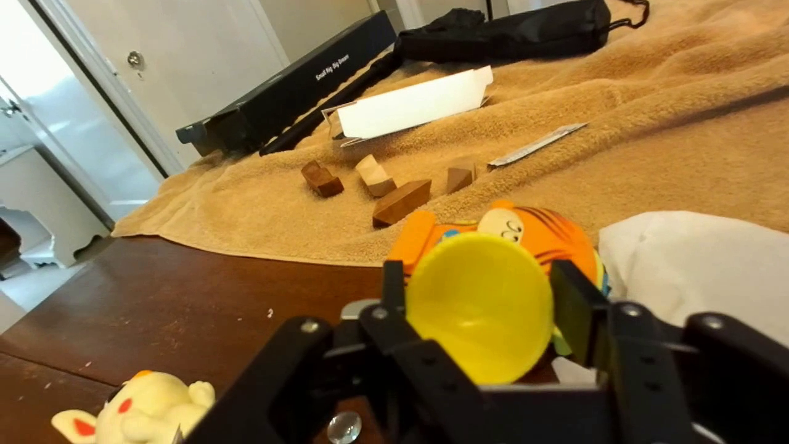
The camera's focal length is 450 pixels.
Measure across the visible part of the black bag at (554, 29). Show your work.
Real size ≈ 36.0 cm
Edges: (397, 40), (643, 23)
Size in pixels = √((643 − 397)² + (40 − 23)²) = 247 px
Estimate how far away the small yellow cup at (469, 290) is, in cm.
15.6
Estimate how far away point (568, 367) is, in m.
0.216
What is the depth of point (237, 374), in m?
0.339
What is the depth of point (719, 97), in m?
0.341
